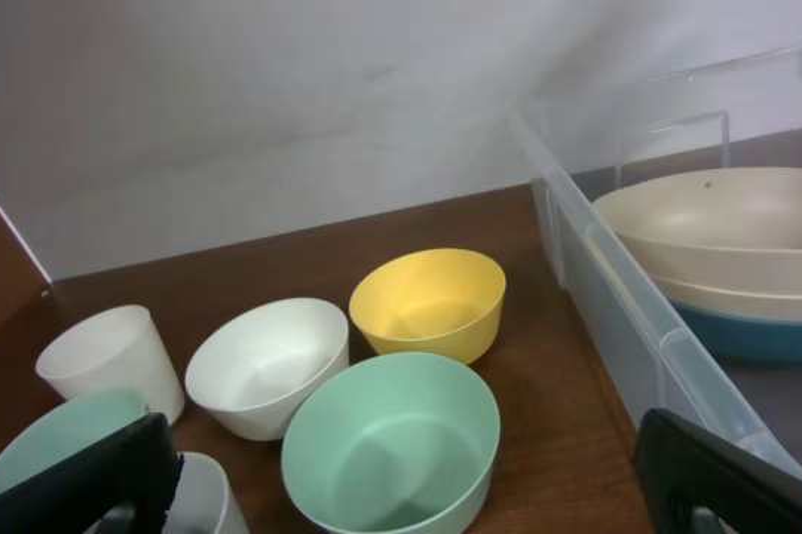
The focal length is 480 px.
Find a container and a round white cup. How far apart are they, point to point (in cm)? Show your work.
Container: pixel (428, 301), depth ≈ 42.6 cm
Round white cup: pixel (272, 355), depth ≈ 39.3 cm
Difference across the image ≈ 13.5 cm
Depth difference = 42.6 - 39.3 = 3.3 cm
Distance = sqrt(difference across the image^2 + depth difference^2) = sqrt(13.5^2 + 3.3^2) = 13.9 cm
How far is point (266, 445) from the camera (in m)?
0.330
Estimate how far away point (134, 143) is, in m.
0.591
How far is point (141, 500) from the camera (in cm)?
8.3
